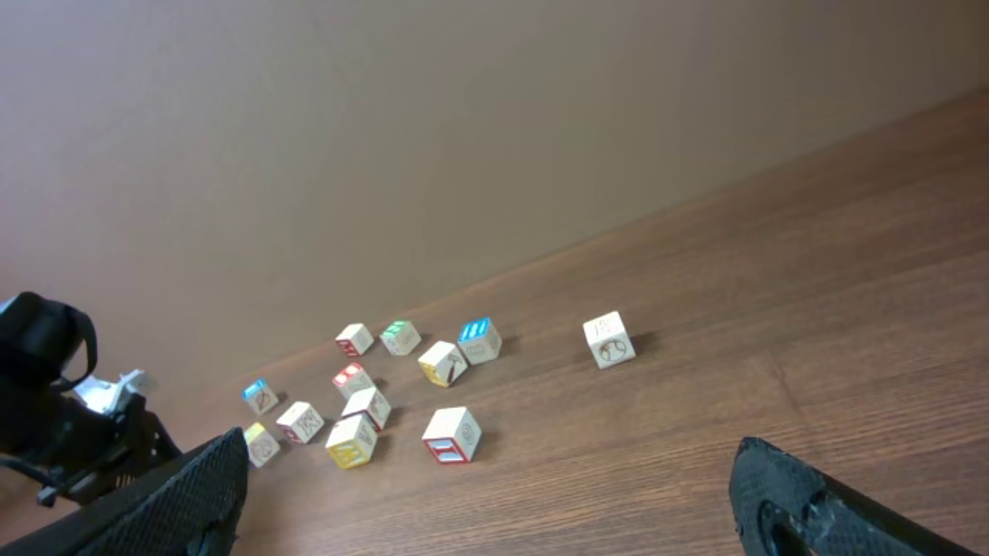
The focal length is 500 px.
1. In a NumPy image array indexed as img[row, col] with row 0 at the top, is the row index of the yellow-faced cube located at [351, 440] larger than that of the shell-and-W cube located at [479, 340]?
yes
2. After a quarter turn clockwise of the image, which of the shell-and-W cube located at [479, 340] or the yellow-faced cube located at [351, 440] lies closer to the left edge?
the yellow-faced cube
